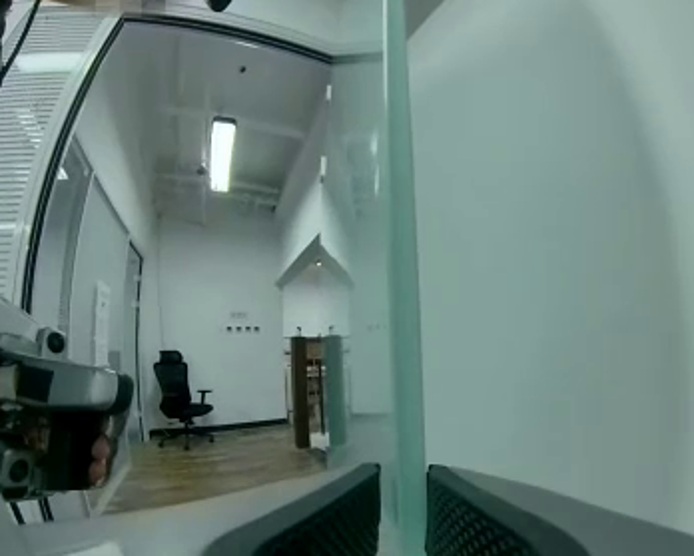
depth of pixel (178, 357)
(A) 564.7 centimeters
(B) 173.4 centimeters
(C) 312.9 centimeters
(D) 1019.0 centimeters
C
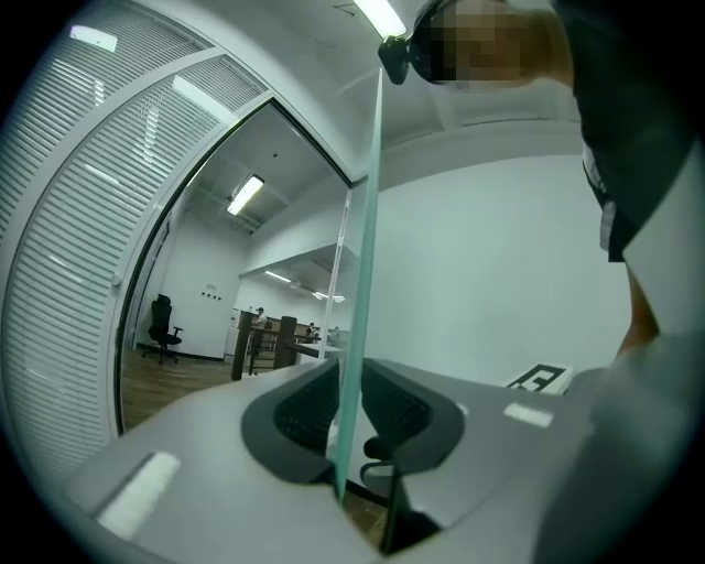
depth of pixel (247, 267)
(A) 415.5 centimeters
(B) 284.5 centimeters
B
